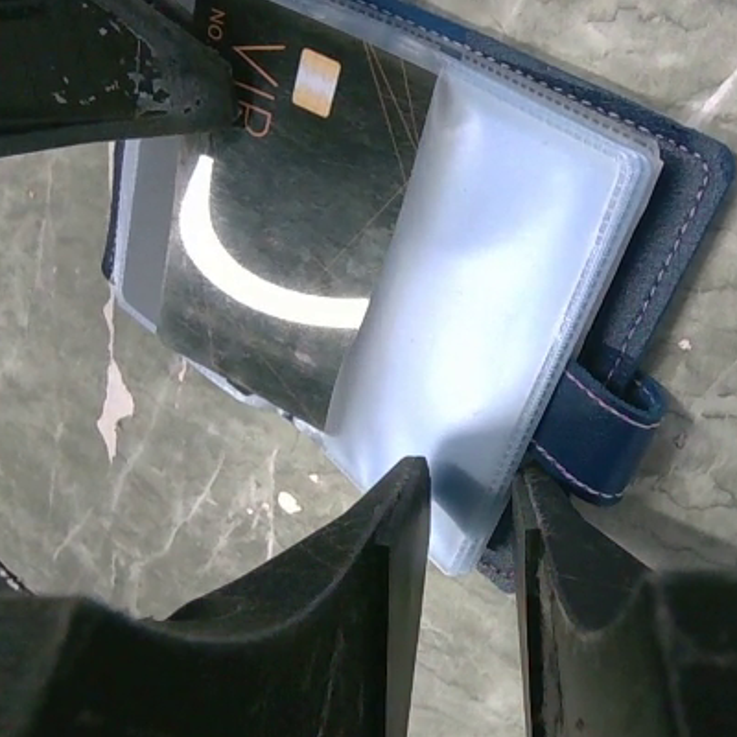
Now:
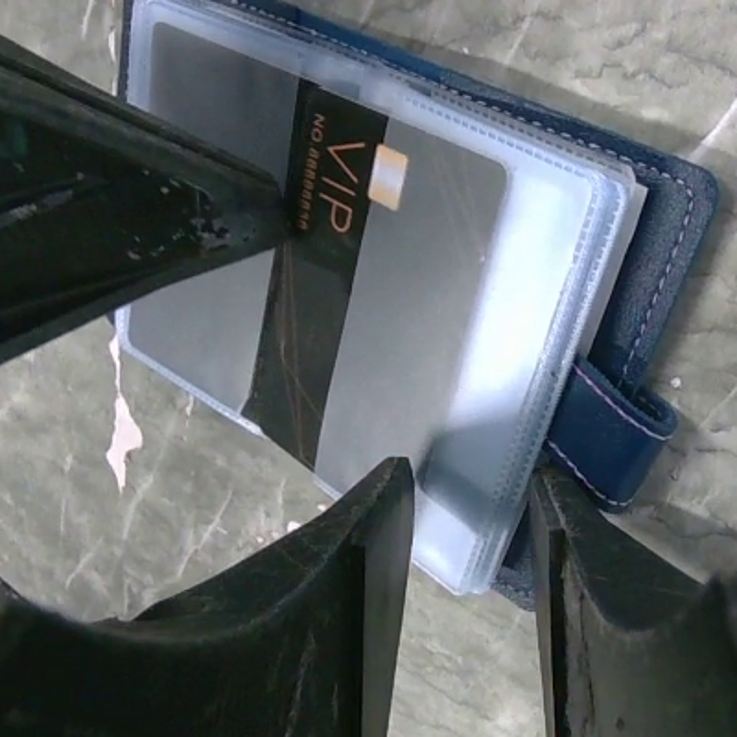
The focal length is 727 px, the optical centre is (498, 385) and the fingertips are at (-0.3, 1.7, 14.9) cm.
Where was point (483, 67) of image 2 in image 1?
[493, 12]
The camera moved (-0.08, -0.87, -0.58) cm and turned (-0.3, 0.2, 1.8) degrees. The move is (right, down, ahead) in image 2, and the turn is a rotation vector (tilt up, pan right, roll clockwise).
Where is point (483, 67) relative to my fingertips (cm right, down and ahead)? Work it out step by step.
Match in image 1: (493, 12)
Lens distortion: small
Without the rotation = (493, 12) rotated by (0.3, -0.2, -1.8) degrees = (479, 8)
Disparity in y = 8 - 67 = -59 px
Pixels from centre = 8 - 385 = -377 px
Depth = (focal length * move down - pixels from centre * move ahead) / disparity = (727 * (-0.87) - (-377) * (-0.58)) / (-59) = (-632.49 - 218.66) / (-59) = -851.15 / (-59) = 14.4 cm
Right of the camera = (x - centre x) * depth / focal length = (483 - 498) * 14.4 / 727 = -0.3 cm
Down from the camera = (y - centre y) * depth / focal length = (67 - 385) * 14.4 / 727 = -6.3 cm
Offset = (right, down, depth) - fingertips = (-0.3, -6.3, 14.4) - (-0.3, 1.7, 14.9) = (0.0, -8.0, -0.5) cm
Between the fingers? no
